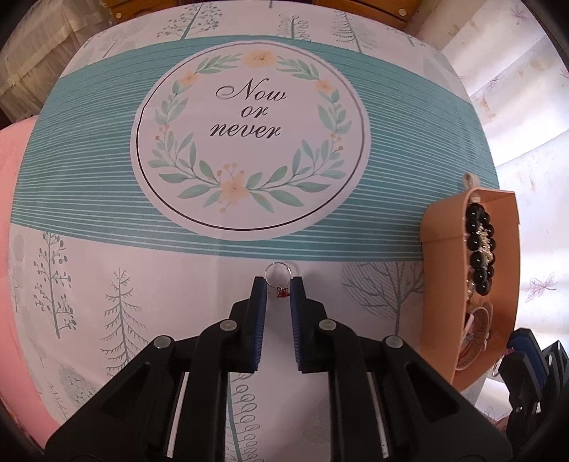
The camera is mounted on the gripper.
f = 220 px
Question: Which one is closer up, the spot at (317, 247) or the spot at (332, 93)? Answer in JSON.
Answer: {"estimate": "spot at (317, 247)"}

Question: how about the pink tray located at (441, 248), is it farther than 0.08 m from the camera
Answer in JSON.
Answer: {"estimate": true}

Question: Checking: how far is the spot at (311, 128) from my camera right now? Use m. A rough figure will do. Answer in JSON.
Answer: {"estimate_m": 0.16}

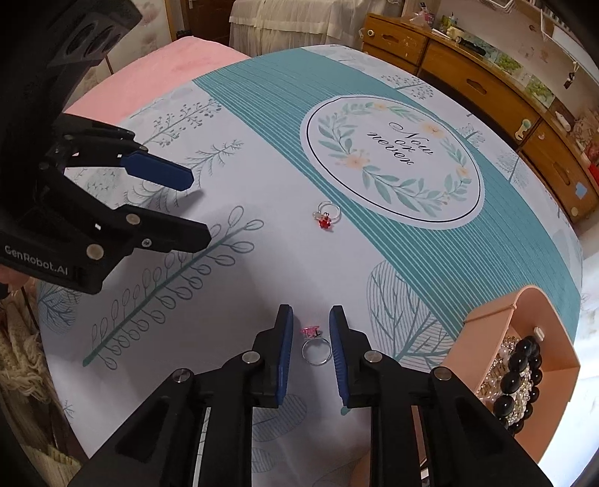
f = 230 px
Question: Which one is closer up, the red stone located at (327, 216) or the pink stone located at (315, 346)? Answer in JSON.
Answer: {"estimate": "pink stone"}

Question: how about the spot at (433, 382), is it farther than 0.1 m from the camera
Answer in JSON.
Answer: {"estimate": false}

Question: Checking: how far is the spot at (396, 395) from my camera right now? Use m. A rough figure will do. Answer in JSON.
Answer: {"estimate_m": 0.06}

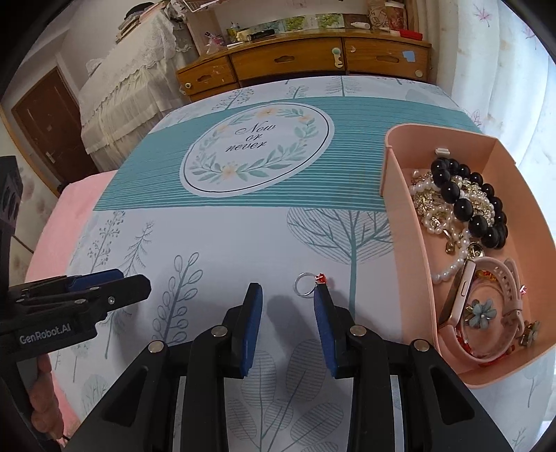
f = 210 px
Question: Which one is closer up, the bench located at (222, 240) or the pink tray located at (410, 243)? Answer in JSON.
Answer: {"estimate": "pink tray"}

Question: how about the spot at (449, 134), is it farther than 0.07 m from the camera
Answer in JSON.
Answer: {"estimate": true}

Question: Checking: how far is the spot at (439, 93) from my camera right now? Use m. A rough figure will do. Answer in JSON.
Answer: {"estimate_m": 0.25}

